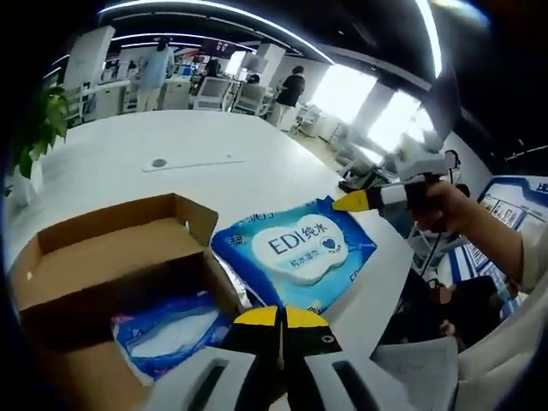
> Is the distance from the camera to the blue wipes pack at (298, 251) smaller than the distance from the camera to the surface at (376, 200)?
Yes
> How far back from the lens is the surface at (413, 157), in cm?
17.8 cm
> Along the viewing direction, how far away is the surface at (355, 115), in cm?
358.4 cm
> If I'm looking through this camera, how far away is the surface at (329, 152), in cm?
368.3 cm
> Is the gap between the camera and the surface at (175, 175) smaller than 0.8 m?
Yes
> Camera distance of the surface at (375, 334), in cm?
26.7 cm
